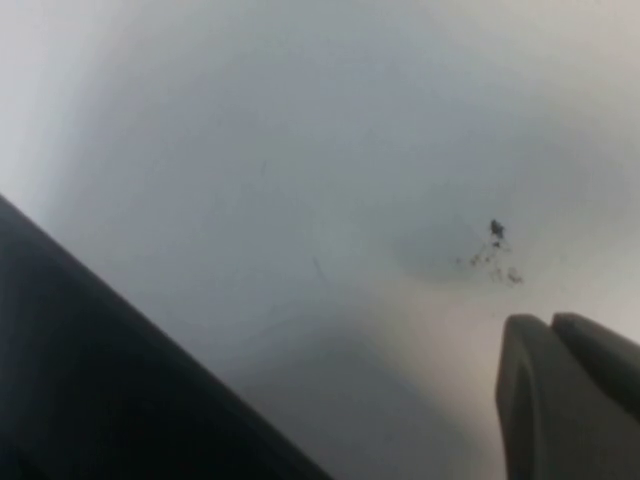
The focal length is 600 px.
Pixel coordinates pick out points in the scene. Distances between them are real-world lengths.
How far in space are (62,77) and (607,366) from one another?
0.176m

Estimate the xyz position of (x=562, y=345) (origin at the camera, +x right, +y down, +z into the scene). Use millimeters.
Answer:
(41, 15, 102)

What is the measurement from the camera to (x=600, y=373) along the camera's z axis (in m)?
0.092

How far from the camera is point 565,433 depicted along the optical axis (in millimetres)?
76

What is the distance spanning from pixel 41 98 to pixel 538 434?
182mm

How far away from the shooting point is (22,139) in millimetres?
199

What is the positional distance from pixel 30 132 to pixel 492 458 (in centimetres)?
17.0

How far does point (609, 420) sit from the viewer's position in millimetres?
79

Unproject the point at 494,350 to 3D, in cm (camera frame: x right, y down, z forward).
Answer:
(4.4, 2.4, 15.2)

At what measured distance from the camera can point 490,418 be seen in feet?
0.504

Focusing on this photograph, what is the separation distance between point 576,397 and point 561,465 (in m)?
0.020

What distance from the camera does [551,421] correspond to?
79mm

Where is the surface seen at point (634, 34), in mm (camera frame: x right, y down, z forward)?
(75, -52, 144)

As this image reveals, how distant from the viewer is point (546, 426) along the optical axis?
0.078 m

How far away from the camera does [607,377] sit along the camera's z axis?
9.1 centimetres

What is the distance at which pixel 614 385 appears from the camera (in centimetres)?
8.9
